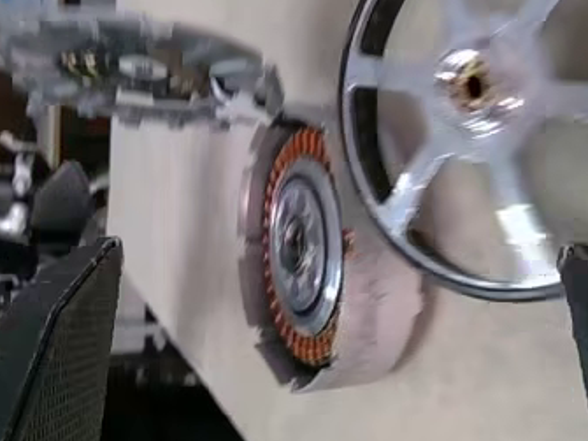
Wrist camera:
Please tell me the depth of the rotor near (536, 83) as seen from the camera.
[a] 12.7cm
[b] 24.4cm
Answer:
[a] 12.7cm
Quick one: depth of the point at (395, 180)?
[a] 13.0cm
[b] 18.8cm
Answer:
[b] 18.8cm
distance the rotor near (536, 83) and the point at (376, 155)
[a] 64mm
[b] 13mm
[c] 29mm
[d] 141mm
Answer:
[a] 64mm
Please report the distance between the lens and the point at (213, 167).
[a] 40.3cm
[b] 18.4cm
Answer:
[a] 40.3cm
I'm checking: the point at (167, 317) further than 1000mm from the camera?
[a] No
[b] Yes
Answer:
[a] No
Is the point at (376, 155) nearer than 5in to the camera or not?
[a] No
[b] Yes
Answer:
[a] No
